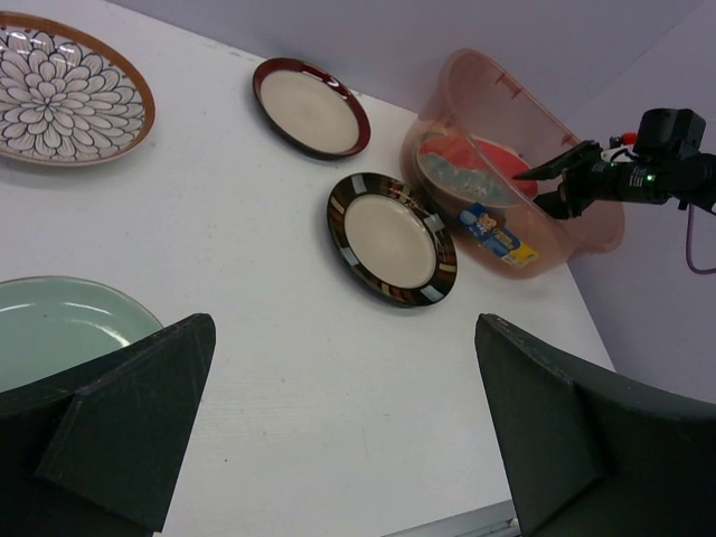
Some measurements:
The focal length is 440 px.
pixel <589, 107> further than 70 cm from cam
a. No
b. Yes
b.
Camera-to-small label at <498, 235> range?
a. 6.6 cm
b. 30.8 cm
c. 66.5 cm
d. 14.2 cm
c.
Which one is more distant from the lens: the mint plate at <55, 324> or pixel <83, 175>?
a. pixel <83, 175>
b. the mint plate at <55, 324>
a.
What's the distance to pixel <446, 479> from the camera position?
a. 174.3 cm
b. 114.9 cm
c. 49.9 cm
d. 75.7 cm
c.
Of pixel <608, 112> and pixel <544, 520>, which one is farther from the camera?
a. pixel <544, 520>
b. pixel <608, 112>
b.
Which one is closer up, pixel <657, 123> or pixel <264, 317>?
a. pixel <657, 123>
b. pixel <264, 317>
b.
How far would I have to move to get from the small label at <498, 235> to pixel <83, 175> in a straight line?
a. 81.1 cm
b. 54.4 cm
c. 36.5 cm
b.
